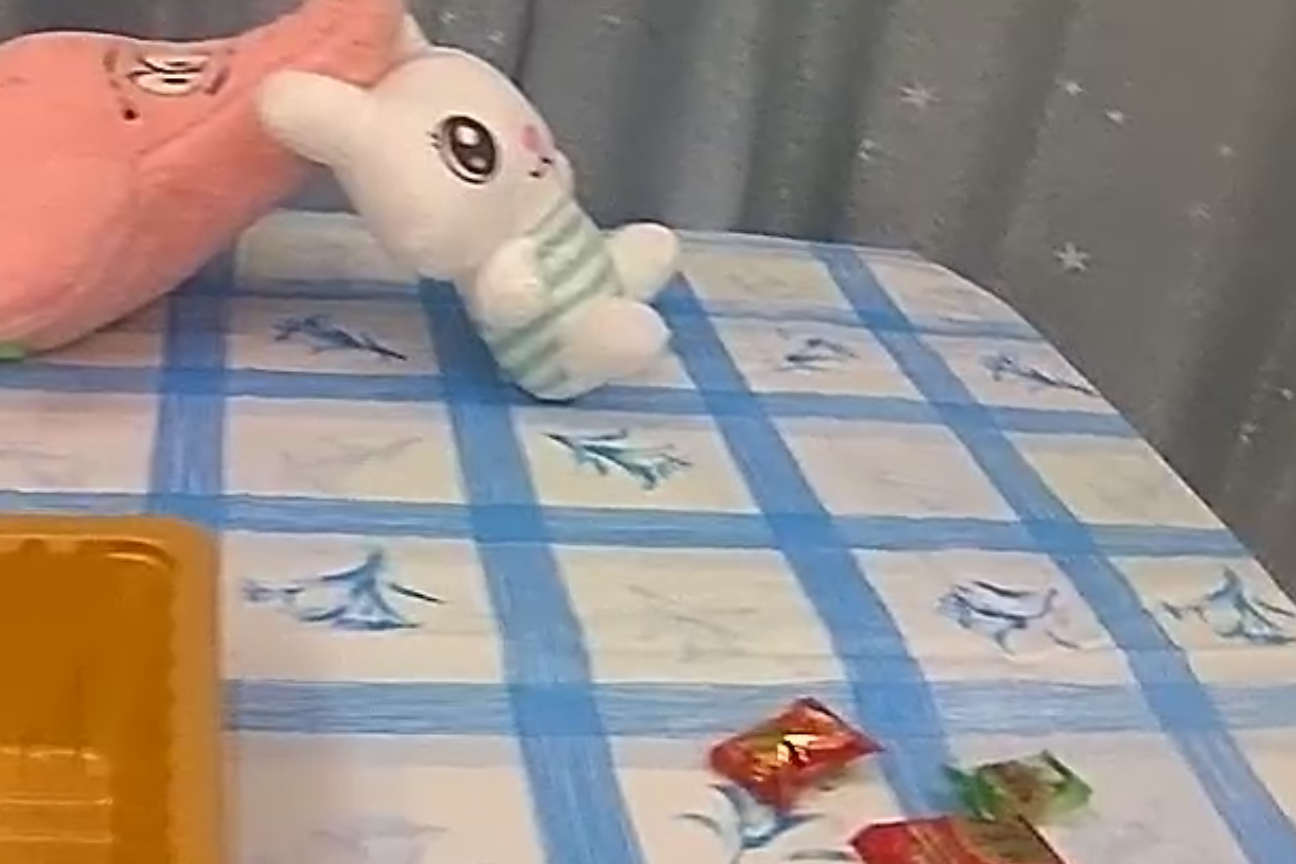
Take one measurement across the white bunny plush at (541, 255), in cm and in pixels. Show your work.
Physical span: about 16.1 cm
Edges: (376, 85), (648, 365)
Span in pixels = sqrt((648 - 376)^2 + (365 - 85)^2) = 390 px
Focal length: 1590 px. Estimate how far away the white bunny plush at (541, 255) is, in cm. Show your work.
Depth = focal length * physical span / span in pixels = 1590 * 16.1 / 390 = 65.6 cm
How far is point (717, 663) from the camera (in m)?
0.54
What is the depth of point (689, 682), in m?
0.53
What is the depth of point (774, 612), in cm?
56.9
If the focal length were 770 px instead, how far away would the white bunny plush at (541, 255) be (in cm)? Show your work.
Depth = focal length * physical span / span in pixels = 770 * 16.1 / 390 = 31.8 cm
